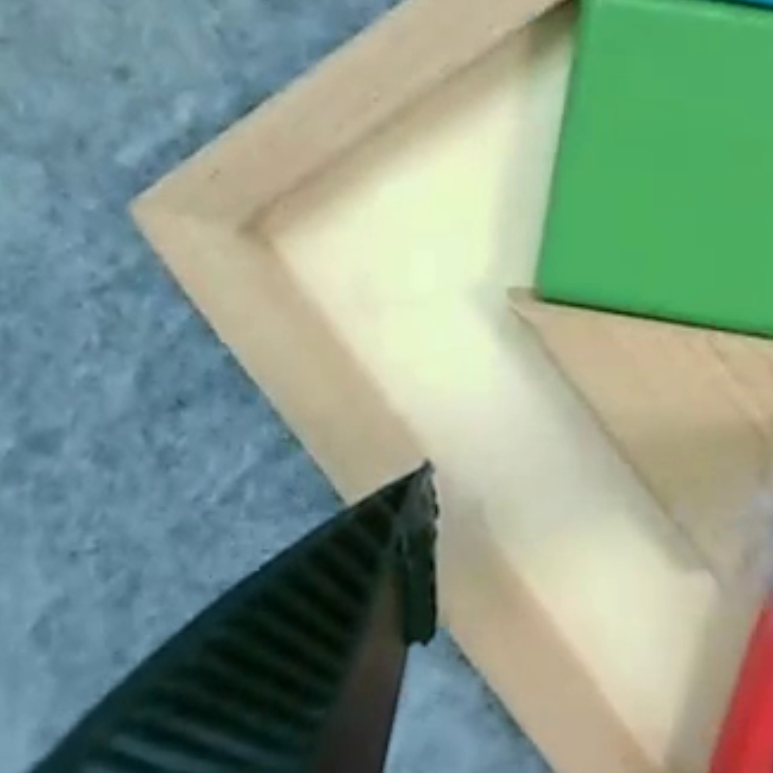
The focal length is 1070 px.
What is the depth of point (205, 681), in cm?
9.4
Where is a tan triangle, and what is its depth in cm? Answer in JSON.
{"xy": [712, 412], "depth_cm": 12.9}
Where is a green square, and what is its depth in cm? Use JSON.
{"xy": [728, 129], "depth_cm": 11.8}
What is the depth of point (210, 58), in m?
0.13
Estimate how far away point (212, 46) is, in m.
0.13
